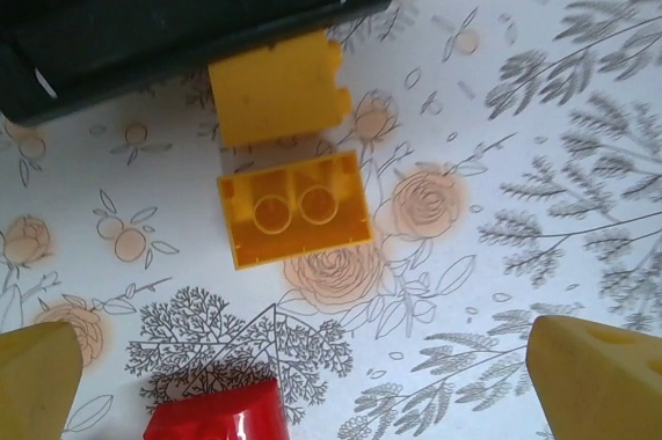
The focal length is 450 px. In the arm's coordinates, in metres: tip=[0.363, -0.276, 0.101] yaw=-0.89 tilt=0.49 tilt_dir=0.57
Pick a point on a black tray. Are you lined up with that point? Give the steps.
Black tray: at (188, 17)
Where the gripper would land: (288, 271)
Offset right in the picture ≈ -0.029 m
Offset up in the picture ≈ 0.080 m
Picture right, in the arm's axes = (cos(yaw), sin(yaw)) = (cos(-0.89), sin(-0.89)) = (0.629, -0.777)
Picture up, in the arm's axes = (-sin(yaw), cos(yaw)) = (0.777, 0.629)
Move = offset right × picture right + offset up × picture up = -0.029 × (0.629, -0.777) + 0.080 × (0.777, 0.629) = (0.044, 0.073) m
Target = tip + move = (0.363, -0.276) + (0.044, 0.073) = (0.407, -0.203) m
Distance to move = √(0.044² + 0.073²) = 0.085 m
Lined up (within 0.02 m)? 0.085 ≥ 0.02, so no
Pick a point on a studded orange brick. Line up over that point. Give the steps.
Studded orange brick: at (293, 206)
Where the gripper would land: (288, 271)
Offset right in the picture ≈ 0.002 m
Offset up in the picture ≈ 0.026 m
Picture right, in the arm's axes = (cos(yaw), sin(yaw)) = (cos(-0.89), sin(-0.89)) = (0.629, -0.777)
Picture up, in the arm's axes = (-sin(yaw), cos(yaw)) = (0.777, 0.629)
Move = offset right × picture right + offset up × picture up = 0.002 × (0.629, -0.777) + 0.026 × (0.777, 0.629) = (0.021, 0.015) m
Target = tip + move = (0.363, -0.276) + (0.021, 0.015) = (0.384, -0.261) m
Distance to move = √(0.021² + 0.015²) = 0.026 m
Lined up before the move (within 0.02 m)? 0.026 ≥ 0.02, so no
